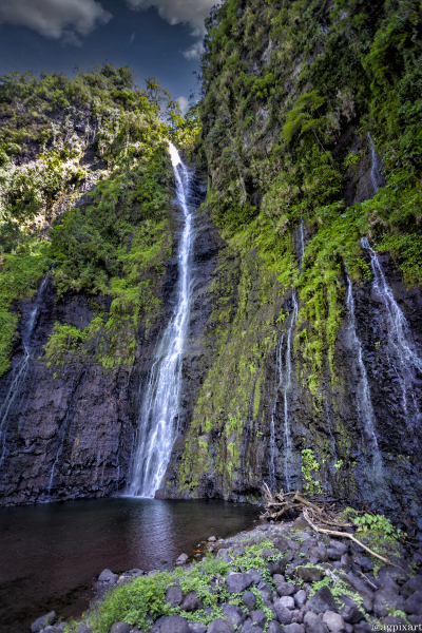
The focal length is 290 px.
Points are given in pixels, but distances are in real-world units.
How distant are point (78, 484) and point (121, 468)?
2094 mm

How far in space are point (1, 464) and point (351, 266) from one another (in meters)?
17.5

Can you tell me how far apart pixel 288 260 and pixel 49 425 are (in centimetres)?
1454

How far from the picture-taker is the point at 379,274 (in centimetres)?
873

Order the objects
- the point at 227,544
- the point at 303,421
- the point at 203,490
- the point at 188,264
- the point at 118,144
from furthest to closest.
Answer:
the point at 118,144, the point at 188,264, the point at 203,490, the point at 303,421, the point at 227,544

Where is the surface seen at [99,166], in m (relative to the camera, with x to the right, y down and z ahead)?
(-11.83, -15.97, 30.69)

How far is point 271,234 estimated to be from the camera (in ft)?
49.8

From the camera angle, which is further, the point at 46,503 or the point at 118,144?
the point at 118,144

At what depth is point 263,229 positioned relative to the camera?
16047 mm

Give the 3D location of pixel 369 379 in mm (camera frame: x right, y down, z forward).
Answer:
(4361, 1724, 7934)

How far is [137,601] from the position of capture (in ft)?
12.6

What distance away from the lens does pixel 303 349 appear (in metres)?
10.2

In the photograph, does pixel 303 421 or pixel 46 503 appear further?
pixel 46 503

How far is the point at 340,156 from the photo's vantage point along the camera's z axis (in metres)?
12.9

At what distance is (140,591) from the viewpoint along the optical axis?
3.94 m

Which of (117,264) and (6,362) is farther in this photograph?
(117,264)

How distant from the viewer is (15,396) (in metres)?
15.1

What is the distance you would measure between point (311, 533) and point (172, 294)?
15887 mm

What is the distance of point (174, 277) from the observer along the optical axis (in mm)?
20375

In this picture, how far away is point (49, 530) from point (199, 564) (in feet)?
21.2

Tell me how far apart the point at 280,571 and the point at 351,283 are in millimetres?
7759

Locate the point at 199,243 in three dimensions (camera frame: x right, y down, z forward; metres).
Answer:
(-0.79, -5.20, 20.48)

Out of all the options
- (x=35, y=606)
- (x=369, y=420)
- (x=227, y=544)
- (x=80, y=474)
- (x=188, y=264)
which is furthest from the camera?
(x=188, y=264)
